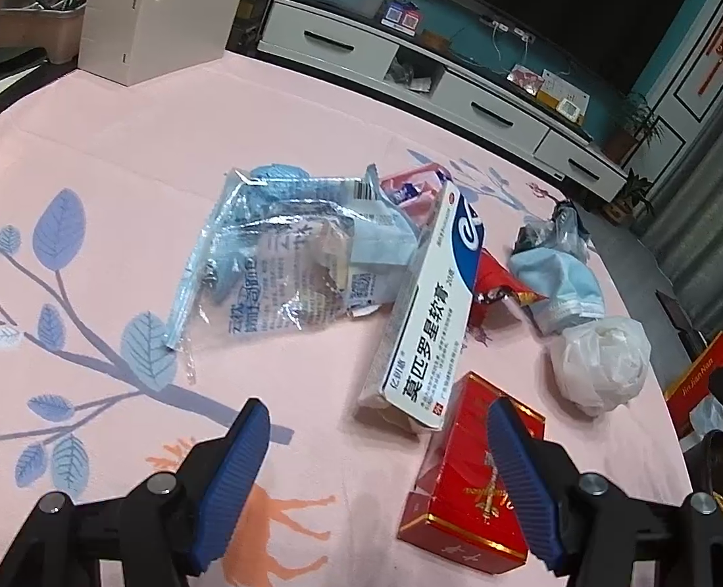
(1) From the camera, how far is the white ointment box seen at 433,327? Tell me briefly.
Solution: About 18.4 cm.
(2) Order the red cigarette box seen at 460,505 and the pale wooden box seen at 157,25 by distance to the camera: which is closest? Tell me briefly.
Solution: That would be the red cigarette box.
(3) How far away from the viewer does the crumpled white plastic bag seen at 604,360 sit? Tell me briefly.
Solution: The crumpled white plastic bag seen at 604,360 sits about 21.5 cm away.
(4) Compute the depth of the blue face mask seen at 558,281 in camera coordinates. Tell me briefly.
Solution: Somewhere near 27.2 cm.
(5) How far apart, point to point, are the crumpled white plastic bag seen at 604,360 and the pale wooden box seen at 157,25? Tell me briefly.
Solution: Best guess: 48.1 cm.
